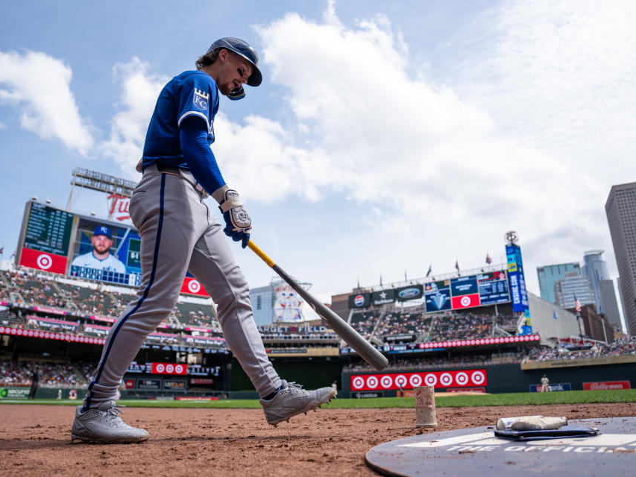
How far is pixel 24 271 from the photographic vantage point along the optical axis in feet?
126

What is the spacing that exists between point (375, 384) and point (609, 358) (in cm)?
1625

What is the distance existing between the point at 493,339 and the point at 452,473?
124ft

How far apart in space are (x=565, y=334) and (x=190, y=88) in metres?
71.0

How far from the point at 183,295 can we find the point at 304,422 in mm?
41153

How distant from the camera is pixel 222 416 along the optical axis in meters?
7.72

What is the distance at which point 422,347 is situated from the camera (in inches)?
1506

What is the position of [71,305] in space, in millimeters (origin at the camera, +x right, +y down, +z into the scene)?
(-20089, 5455, 37142)

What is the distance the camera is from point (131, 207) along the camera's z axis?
313cm

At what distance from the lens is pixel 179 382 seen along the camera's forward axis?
125 feet

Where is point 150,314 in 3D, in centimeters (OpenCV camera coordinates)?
(-109, 50, 296)

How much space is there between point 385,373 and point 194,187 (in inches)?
1378

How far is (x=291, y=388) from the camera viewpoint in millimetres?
3205

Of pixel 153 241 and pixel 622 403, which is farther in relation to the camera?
pixel 622 403

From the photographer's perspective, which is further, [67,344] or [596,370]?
[67,344]

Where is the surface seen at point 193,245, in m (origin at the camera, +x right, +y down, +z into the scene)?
(-0.85, 0.05, 3.08)

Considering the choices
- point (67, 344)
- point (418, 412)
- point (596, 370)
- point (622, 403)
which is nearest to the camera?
point (418, 412)

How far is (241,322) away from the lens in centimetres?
325

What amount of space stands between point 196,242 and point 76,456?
1.43 meters

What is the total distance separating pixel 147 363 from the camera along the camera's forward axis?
120 ft

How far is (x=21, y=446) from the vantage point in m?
2.94

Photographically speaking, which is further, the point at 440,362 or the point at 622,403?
the point at 440,362

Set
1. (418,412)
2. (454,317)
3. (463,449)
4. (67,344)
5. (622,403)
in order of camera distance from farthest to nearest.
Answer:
(454,317) → (67,344) → (622,403) → (418,412) → (463,449)
